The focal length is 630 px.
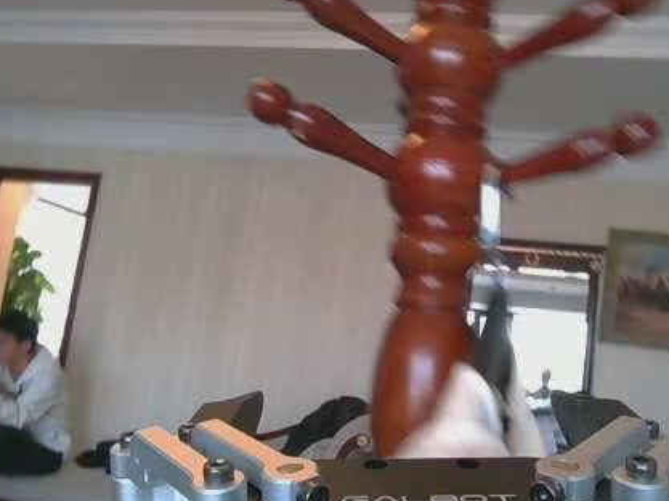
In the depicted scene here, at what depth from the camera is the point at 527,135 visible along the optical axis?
11.474 feet

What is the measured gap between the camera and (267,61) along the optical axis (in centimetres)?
308.0

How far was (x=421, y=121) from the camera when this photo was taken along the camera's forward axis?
48.2cm

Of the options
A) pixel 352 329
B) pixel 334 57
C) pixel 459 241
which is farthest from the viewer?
pixel 352 329

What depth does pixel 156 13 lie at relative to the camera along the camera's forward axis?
9.952 feet

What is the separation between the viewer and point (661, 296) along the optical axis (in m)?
3.208

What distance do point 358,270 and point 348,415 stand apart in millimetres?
835

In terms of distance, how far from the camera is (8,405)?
2.999 m

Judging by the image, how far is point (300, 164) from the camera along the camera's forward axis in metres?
3.868

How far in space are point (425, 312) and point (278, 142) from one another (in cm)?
356.4

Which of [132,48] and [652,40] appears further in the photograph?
[132,48]

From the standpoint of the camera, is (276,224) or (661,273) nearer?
(661,273)

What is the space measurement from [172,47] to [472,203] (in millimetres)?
2903

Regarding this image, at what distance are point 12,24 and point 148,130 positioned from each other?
3.437 feet

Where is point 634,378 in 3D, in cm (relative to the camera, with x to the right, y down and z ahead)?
(156.2, 66.5, 317.7)

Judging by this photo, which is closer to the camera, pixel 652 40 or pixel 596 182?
pixel 652 40

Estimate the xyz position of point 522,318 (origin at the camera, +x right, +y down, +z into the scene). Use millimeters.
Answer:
(994, 361, 3282)

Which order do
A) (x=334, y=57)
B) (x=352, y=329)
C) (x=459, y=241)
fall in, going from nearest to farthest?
(x=459, y=241)
(x=334, y=57)
(x=352, y=329)

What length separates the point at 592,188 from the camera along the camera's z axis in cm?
340.0

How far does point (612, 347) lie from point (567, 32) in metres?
3.139

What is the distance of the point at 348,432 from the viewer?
278.0 centimetres

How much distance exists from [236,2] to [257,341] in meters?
1.863

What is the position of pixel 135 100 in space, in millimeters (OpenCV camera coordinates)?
(-1199, -908, 3911)
